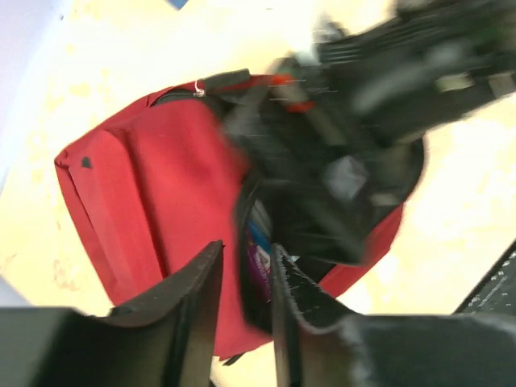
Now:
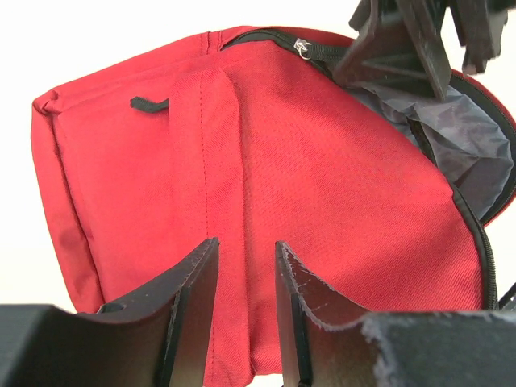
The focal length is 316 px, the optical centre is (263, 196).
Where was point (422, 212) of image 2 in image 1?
hidden
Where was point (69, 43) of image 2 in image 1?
[82, 103]
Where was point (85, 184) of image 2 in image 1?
[91, 216]
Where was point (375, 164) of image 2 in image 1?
hidden
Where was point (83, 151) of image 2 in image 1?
[85, 193]
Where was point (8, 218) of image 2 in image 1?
[70, 240]
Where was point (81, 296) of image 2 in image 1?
[115, 295]
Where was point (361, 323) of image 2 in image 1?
on the gripper
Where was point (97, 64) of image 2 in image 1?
[102, 115]
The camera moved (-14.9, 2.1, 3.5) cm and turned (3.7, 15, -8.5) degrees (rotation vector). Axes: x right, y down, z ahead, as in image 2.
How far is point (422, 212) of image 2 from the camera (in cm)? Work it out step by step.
Match in image 1: hidden, so can't triangulate
Estimated depth: about 24.7 cm
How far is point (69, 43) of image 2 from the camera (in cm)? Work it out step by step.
Match in image 1: (82, 103)
Lens distortion: small
Without the rotation = (82, 103) rotated by (-3.7, -15, 8.5) degrees = (-25, 71)
Disparity in x = -25 - 69 = -94 px
Pixels from centre = -25 - 263 = -288 px
Depth = (focal length * move right - pixels from centre * move ahead) / disparity = (316 * (-14.9) - (-288) * 3.5) / (-94) = (-4708.4 - (-1008)) / (-94) = -3700.4 / (-94) = 39.4 cm
